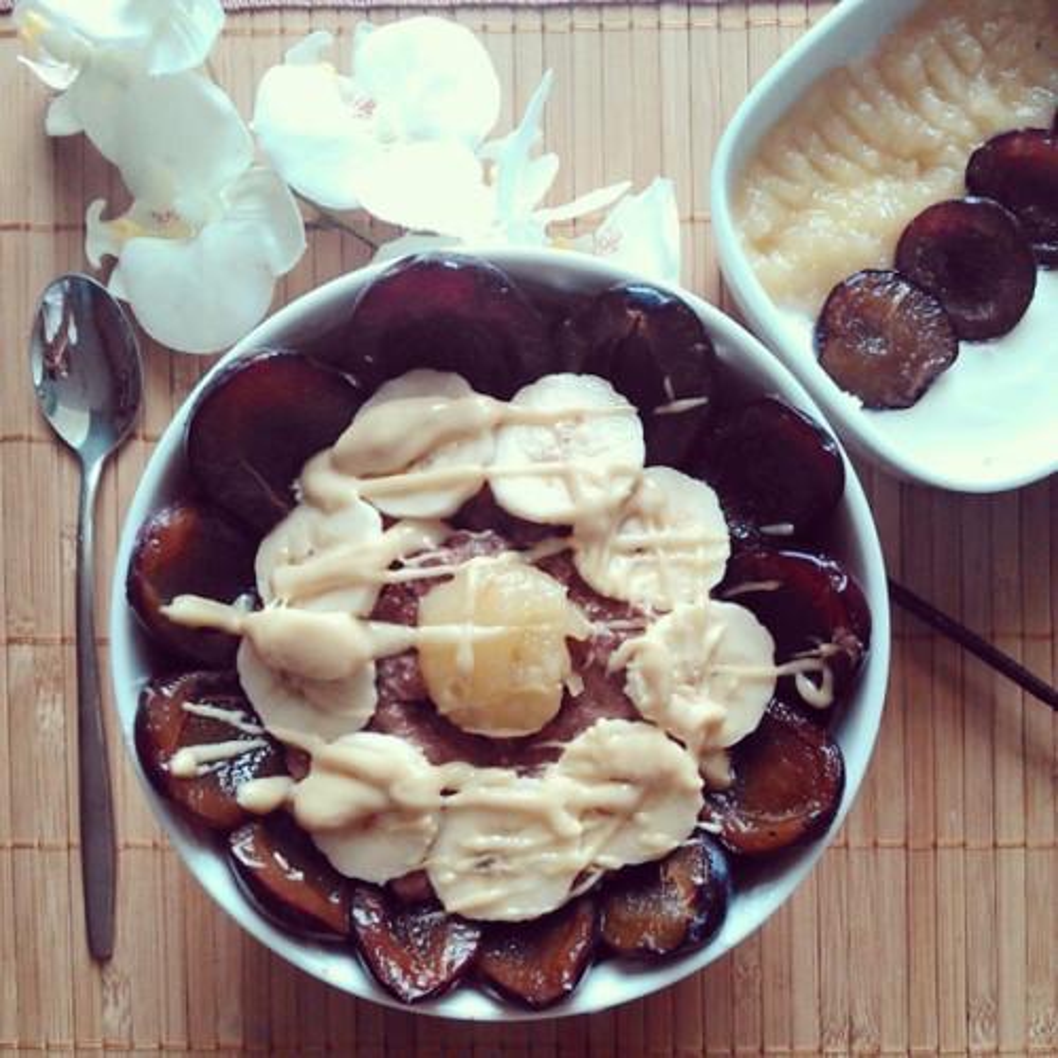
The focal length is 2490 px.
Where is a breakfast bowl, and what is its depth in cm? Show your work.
Location: (472, 733)
Opposite edges: (320, 288), (669, 980)
Span in the image = sqrt((669 - 320)^2 + (980 - 288)^2) = 775 px
Physical span: about 15.8 cm
Distance = focal length * physical span / span in the image = 2490 * 15.8 / 775 = 50.8 cm
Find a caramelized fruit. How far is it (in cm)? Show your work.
Location: (447, 326)
Opposite edges: (354, 318), (546, 335)
Span in the image = sqrt((546 - 354)^2 + (335 - 318)^2) = 193 px
Physical span: about 3.9 cm
Distance = focal length * physical span / span in the image = 2490 * 3.9 / 193 = 50.3 cm
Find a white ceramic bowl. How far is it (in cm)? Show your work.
Location: (606, 974)
Opposite edges: (117, 663), (885, 663)
Span in the image = 885 - 117 = 768 px
Physical span: about 15.8 cm
Distance = focal length * physical span / span in the image = 2490 * 15.8 / 768 = 51.2 cm
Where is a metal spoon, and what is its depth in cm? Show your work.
Location: (94, 428)
Opposite edges: (81, 276), (100, 955)
Span in the image = sqrt((100 - 81)^2 + (955 - 276)^2) = 679 px
Physical span: about 15.7 cm
Distance = focal length * physical span / span in the image = 2490 * 15.7 / 679 = 57.6 cm
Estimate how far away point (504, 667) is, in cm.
49.5
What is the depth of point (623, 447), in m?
0.508
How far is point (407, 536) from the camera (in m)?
0.502
